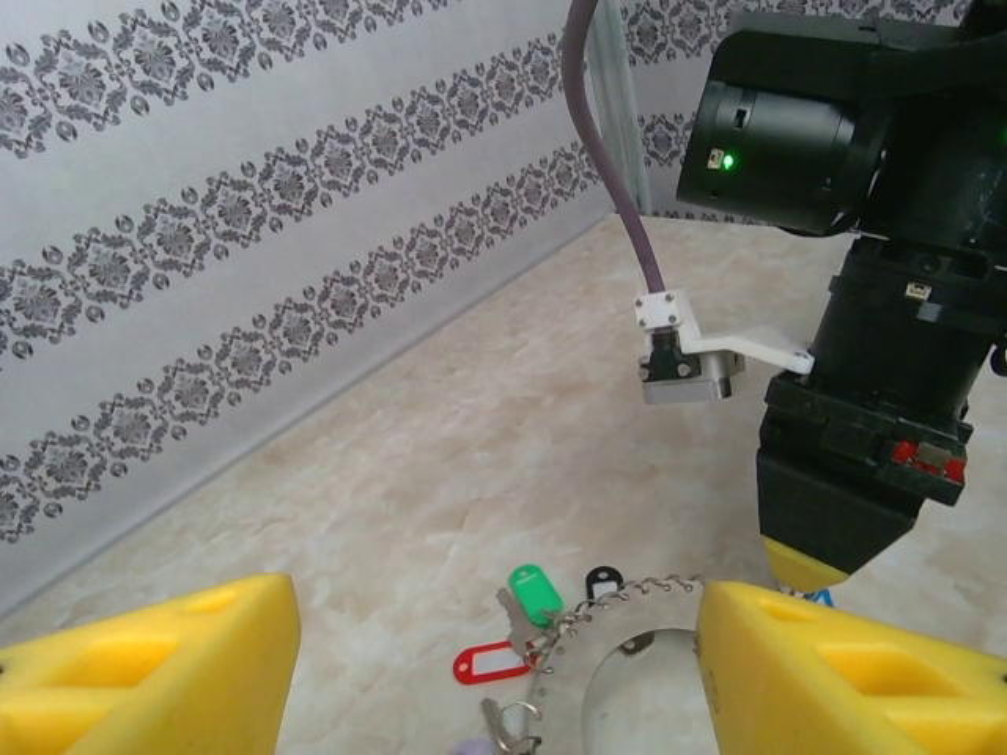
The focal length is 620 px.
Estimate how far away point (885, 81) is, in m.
0.194
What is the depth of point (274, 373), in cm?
64.4
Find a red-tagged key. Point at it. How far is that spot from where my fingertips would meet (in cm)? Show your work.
Where the fingertips would meet: pixel (498, 608), depth ≈ 9.4 cm
Red-tagged key: pixel (480, 664), depth ≈ 35.0 cm
Ahead = object depth − fingertip depth = 35.0 − 9.4 = 25.6 cm
Right of the fingertips ≈ -0.8 cm
Down from the fingertips ≈ 12.6 cm
Straight-line distance = √(ahead² + right² + down²) = √(25.6² + (-0.8)² + 12.6²) = 28.5 cm
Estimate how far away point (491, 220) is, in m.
0.774
